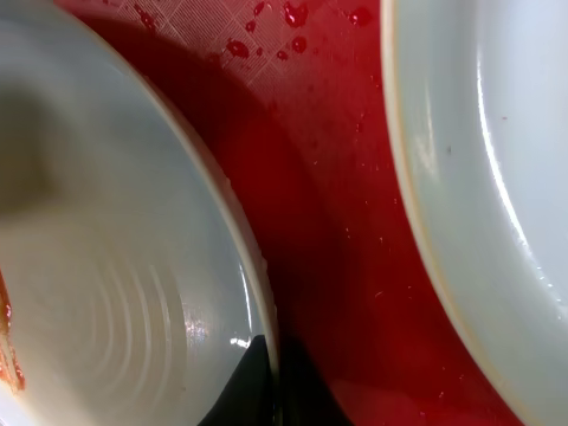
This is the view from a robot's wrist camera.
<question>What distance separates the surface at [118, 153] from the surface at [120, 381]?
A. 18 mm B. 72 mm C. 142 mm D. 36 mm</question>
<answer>B</answer>
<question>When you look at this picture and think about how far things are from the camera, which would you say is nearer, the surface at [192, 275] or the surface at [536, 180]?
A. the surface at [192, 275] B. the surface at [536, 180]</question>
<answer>B</answer>
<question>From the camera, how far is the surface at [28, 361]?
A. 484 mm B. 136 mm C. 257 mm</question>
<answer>B</answer>
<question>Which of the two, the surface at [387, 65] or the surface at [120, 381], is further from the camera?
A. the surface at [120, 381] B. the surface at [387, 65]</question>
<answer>A</answer>
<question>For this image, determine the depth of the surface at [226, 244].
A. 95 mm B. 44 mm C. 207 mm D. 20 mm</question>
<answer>A</answer>
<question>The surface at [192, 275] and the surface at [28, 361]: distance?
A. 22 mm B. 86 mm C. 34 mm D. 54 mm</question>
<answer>B</answer>
